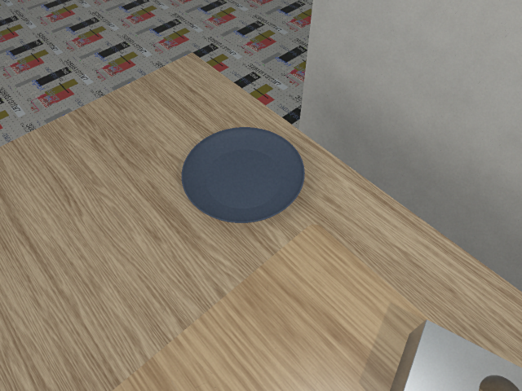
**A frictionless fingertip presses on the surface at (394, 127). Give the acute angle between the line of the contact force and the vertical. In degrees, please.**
90

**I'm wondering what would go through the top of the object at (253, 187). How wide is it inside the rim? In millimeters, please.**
165

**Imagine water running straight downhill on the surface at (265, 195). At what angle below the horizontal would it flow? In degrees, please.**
0

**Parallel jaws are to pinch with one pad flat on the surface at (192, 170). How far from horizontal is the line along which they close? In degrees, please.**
65

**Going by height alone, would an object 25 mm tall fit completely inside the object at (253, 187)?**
no

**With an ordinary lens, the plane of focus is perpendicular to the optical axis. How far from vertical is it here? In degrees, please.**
54

